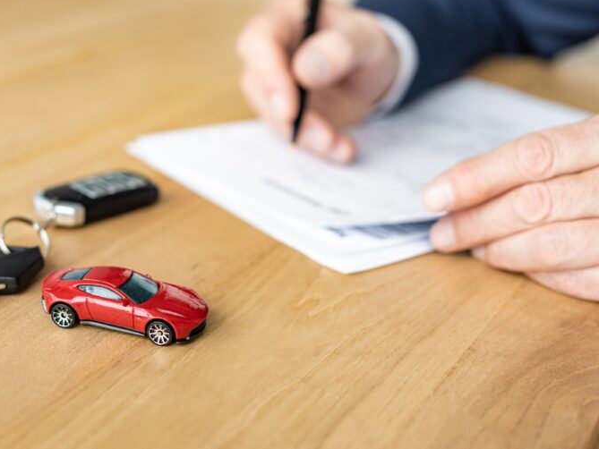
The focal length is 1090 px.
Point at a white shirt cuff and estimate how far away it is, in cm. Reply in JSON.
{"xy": [404, 63], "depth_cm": 70.8}
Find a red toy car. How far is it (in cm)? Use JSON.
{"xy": [124, 303], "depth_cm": 45.5}
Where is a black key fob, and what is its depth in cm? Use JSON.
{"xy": [94, 199], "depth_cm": 53.2}
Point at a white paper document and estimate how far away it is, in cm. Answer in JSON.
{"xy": [357, 190], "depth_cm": 58.4}
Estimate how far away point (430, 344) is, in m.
0.47
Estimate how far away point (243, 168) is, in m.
0.60
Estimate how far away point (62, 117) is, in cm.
64.6
